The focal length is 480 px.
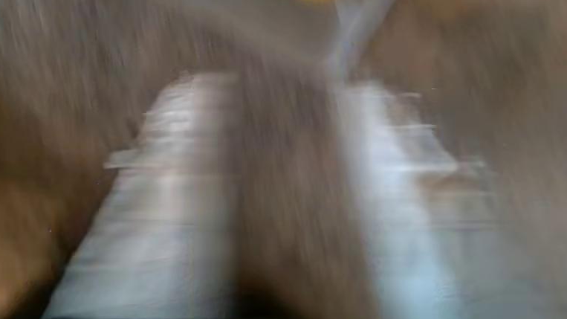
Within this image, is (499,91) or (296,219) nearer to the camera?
(499,91)

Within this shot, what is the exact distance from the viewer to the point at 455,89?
371 mm

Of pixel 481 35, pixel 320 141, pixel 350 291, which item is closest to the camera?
pixel 481 35

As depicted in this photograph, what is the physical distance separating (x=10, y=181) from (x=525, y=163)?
602 millimetres

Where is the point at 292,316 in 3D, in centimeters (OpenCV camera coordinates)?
(0.8, 18.2, 57.7)

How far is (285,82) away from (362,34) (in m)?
0.08

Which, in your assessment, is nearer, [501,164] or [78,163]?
[501,164]

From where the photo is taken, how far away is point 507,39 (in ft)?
1.12

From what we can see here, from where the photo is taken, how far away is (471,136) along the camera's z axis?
38.7 cm

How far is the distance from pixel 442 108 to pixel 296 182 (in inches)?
6.02

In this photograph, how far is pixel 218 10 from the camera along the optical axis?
393 mm

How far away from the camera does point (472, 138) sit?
0.39 metres

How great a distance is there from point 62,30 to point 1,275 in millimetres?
499

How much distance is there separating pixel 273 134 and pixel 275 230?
0.12 m

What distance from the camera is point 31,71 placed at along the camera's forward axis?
499 millimetres

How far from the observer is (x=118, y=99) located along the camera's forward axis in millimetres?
481

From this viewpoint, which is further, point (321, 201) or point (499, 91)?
point (321, 201)

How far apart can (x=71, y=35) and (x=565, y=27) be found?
0.42 metres

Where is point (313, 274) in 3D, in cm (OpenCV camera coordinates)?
(3.1, 12.1, 52.6)

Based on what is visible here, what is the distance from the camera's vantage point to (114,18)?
1.406ft

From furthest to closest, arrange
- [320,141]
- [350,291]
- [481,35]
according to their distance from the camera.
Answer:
1. [350,291]
2. [320,141]
3. [481,35]

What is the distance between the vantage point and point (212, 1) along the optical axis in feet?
1.28

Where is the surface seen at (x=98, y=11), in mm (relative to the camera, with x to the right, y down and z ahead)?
(-175, -139, 429)
